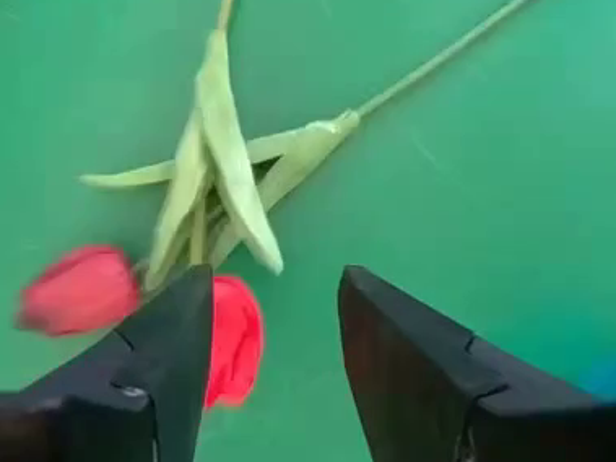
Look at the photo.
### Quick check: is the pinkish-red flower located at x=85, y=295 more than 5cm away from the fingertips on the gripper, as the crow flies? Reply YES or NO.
YES

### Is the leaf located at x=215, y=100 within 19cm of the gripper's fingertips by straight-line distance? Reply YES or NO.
YES

